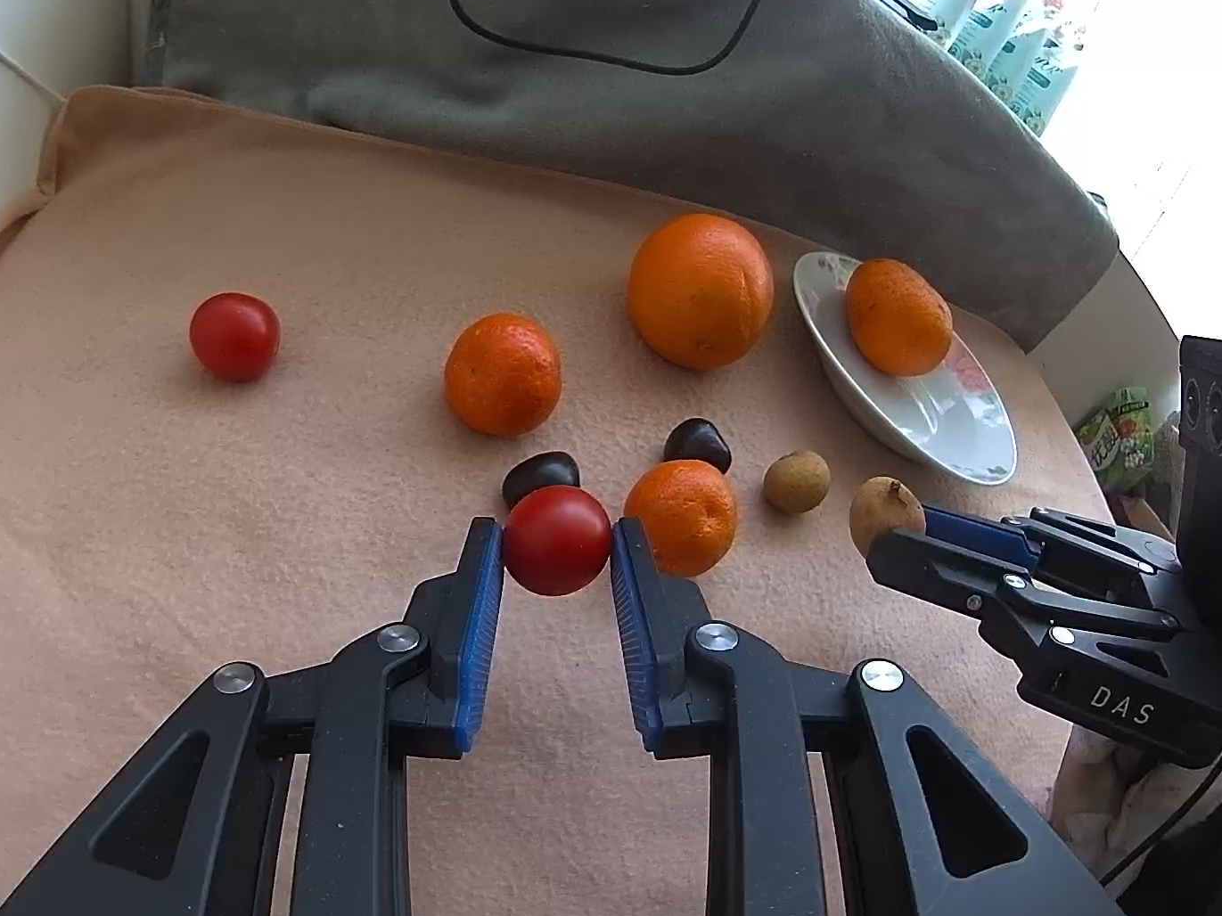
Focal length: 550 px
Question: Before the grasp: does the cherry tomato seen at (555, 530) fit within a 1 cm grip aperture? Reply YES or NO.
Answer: NO.

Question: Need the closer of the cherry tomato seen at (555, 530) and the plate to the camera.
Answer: The cherry tomato.

